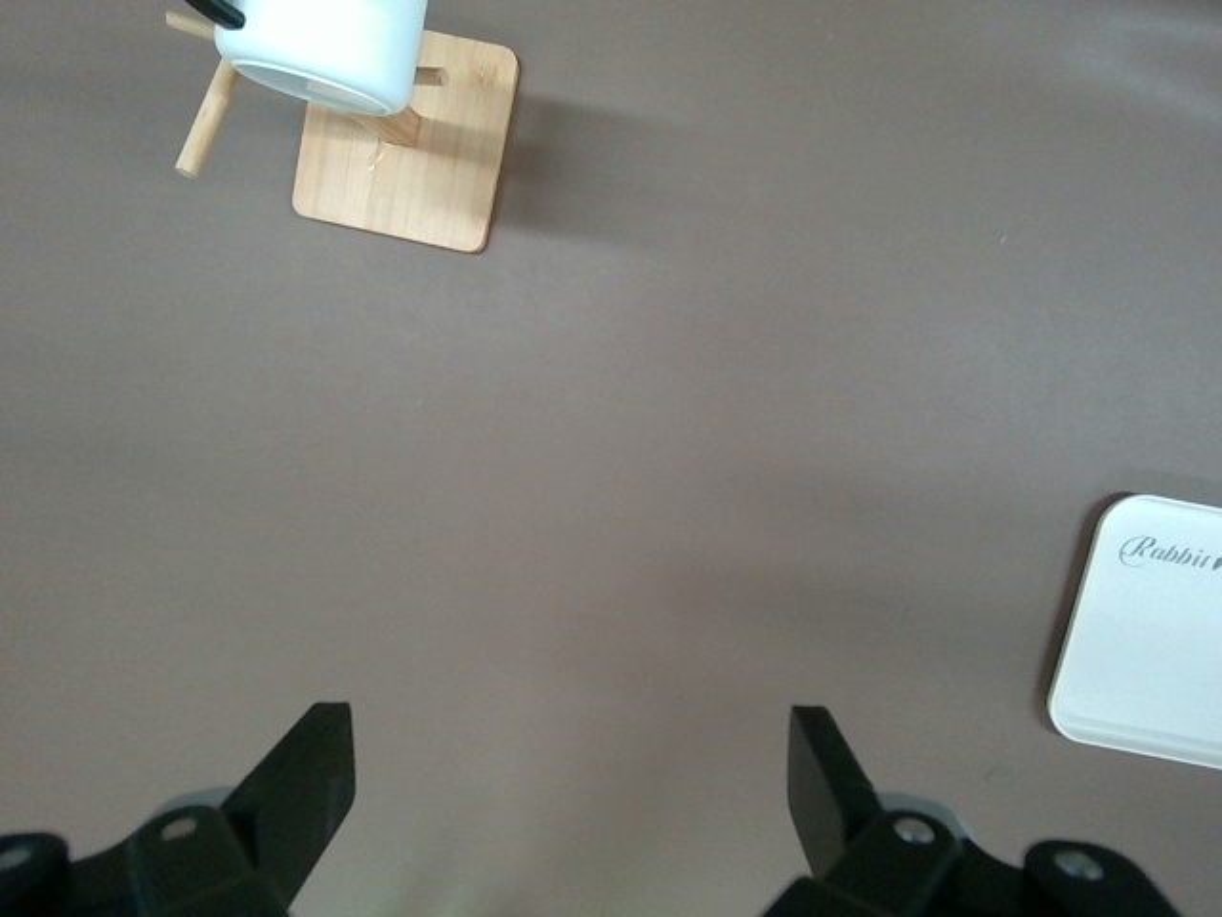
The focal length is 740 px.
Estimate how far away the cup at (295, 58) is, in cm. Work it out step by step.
Actual span ≈ 8.5 cm
Opposite edges: (222, 58), (417, 58)
Span in pixels = 417 - 222 = 195 px
Depth = focal length × actual span / span in pixels = 740 × 8.5 / 195 = 32.3 cm
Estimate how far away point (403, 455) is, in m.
0.632
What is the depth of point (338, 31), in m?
0.320
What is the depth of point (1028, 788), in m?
0.652
